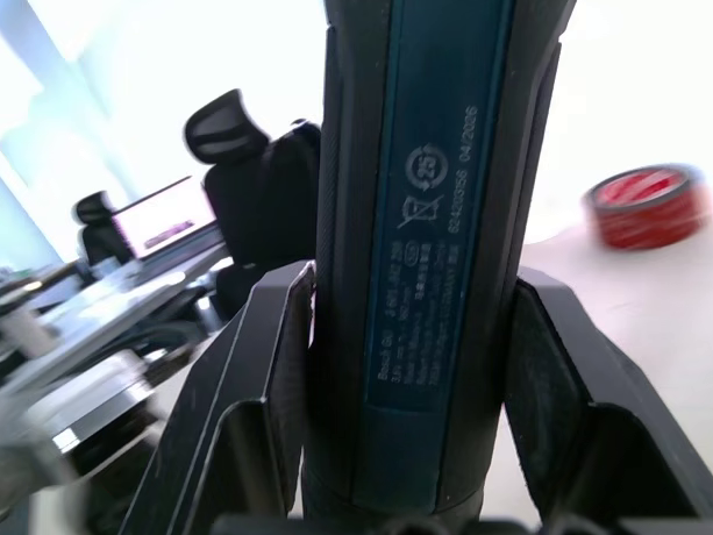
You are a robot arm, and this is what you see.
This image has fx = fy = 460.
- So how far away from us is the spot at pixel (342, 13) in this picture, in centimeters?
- 6.1 centimeters
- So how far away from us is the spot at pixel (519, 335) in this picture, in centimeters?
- 7.3 centimeters
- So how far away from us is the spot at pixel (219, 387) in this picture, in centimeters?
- 6.0 centimeters
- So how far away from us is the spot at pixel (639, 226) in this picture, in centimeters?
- 40.2 centimeters
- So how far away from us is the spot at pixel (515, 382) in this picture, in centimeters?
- 7.4 centimeters
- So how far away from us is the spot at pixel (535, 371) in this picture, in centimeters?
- 6.7 centimeters
